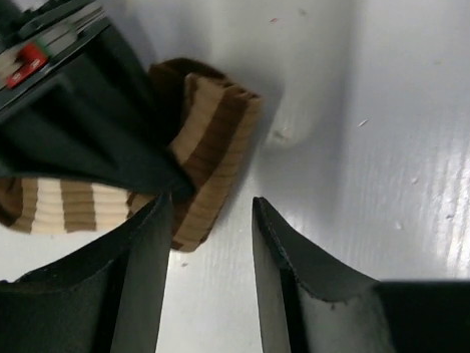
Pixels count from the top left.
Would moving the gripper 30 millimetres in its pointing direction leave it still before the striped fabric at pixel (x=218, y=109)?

Yes

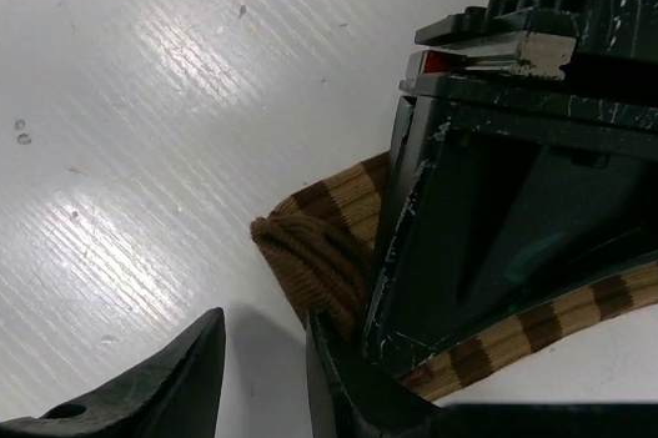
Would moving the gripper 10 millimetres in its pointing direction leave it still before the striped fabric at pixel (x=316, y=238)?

Yes

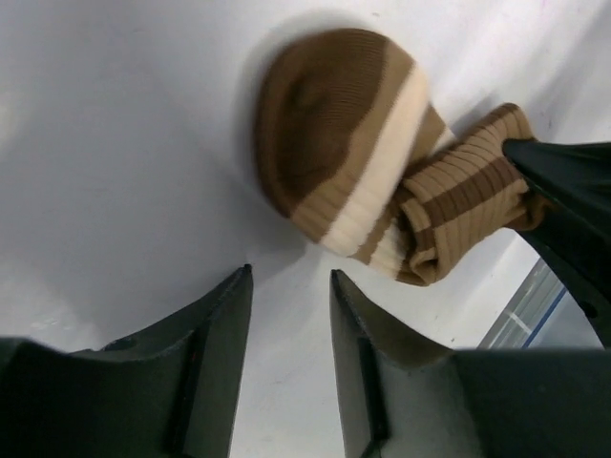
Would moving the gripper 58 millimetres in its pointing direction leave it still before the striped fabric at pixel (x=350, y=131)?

No

